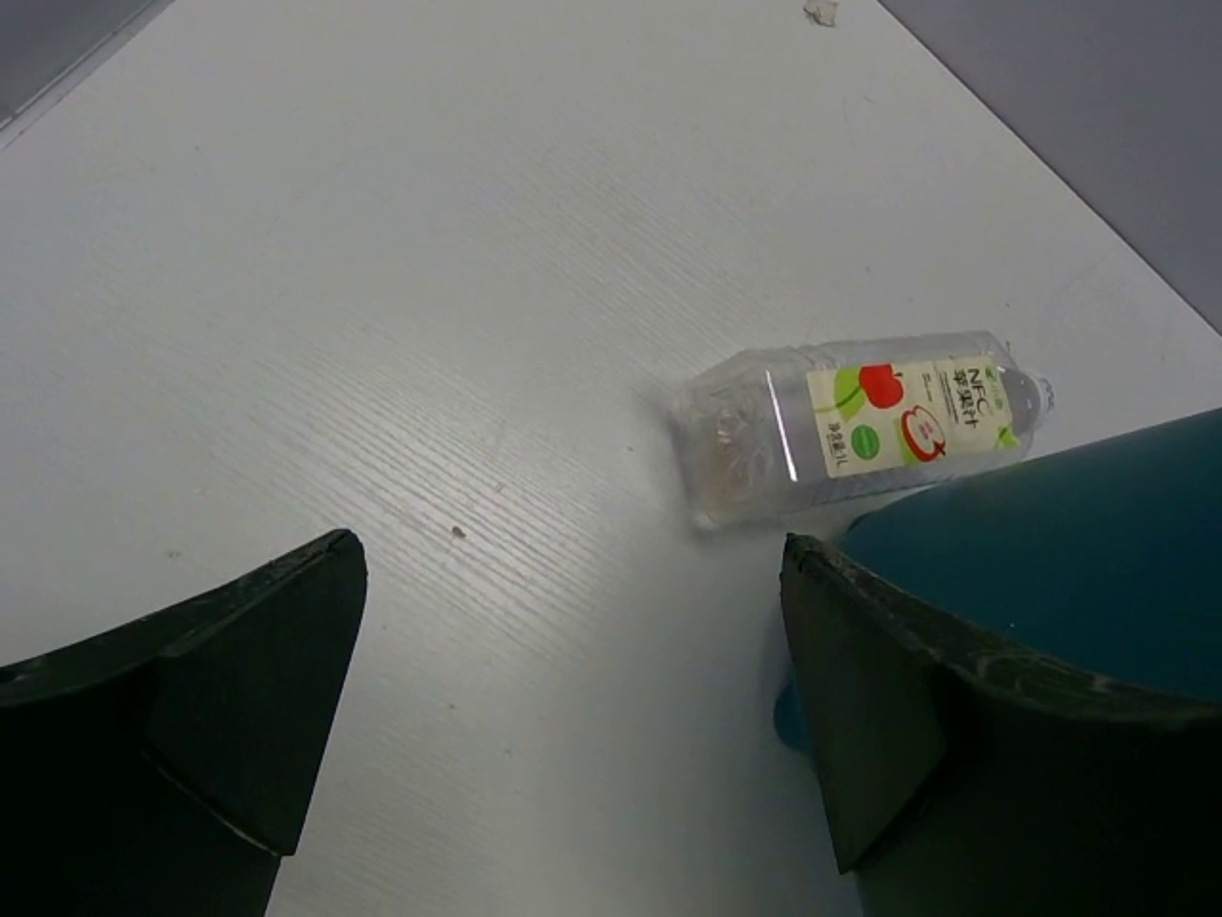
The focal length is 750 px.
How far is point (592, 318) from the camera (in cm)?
40.1
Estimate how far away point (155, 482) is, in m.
0.31
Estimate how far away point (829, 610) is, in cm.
11.7
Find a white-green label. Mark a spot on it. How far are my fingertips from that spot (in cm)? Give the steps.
Where the fingertips would meet: at (569, 550), depth: about 14.9 cm
White-green label: at (892, 415), depth: about 35.9 cm
Forward = object depth - fingertip depth = 35.9 - 14.9 = 21.0 cm
Right of the fingertips: about 14.8 cm
Down from the fingertips: about -4.1 cm
Total distance = sqrt(forward^2 + right^2 + down^2) = sqrt(21.0^2 + 14.8^2 + (-4.1)^2) = 26.0 cm
